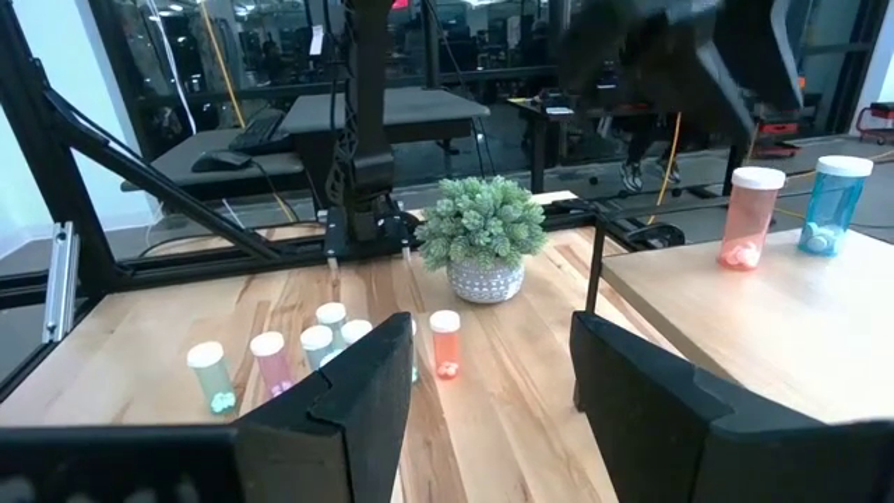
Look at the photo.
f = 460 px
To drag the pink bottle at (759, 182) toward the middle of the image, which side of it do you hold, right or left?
left

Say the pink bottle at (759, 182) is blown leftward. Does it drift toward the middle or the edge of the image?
the middle

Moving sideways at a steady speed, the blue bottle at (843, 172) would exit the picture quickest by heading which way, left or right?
right

